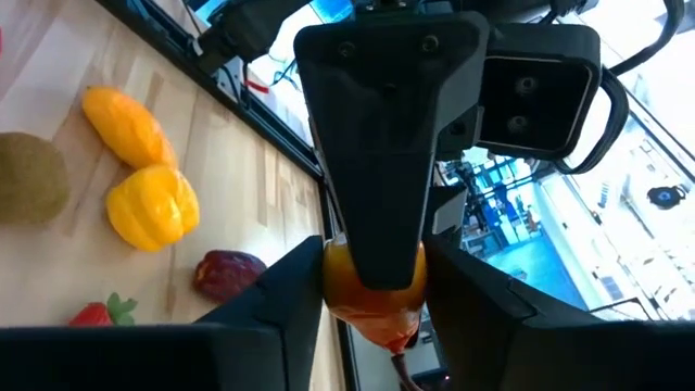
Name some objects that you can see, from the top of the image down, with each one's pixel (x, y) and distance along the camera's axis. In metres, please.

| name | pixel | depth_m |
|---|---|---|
| yellow bell pepper | [126, 126] | 0.365 |
| brown kiwi | [34, 183] | 0.259 |
| yellow bell pepper | [155, 206] | 0.330 |
| dark red apple | [220, 276] | 0.386 |
| red strawberry | [114, 312] | 0.293 |

